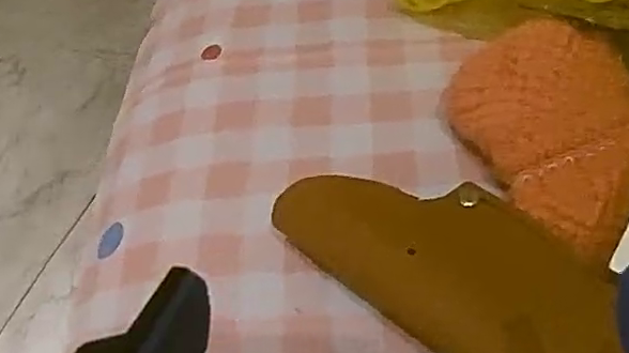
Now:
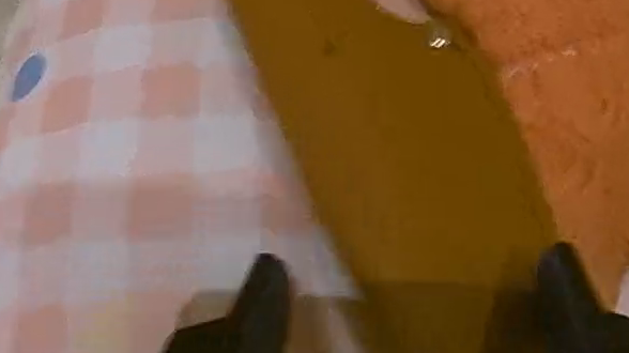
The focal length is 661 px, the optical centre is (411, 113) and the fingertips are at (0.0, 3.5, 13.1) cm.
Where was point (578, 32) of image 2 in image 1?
[573, 142]
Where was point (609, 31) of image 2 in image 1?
[599, 138]
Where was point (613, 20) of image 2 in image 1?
[603, 129]
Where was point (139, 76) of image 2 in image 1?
[197, 242]
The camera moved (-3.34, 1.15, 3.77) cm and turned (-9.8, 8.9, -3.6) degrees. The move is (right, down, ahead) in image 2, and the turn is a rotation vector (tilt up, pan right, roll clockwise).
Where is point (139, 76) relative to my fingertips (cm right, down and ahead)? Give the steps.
Same point in image 1: (197, 242)
Lens distortion: significant, but it mostly cancels in the depth
Corrected for the turn = (197, 242) rotated by (9.8, -8.9, 3.6) degrees = (77, 114)
Parallax in x = 77 − 139 = -62 px
Pixels from centre = 77 − 411 = -334 px
Depth = (focal length × move right − pixels from centre × move ahead) / parallax = (661 × (-3.34) − (-334) × 3.77) / (-62) = (-2207.74 − (-1259.18)) / (-62) = -948.56 / (-62) = 15.3 cm
Right of the camera ≈ -6.7 cm
Down from the camera ≈ -0.9 cm
Offset = (right, down, depth) − fingertips = (-6.7, -0.9, 15.3) − (0.0, 3.5, 13.1) = (-6.7, -4.4, 2.2) cm
Between the fingers? no
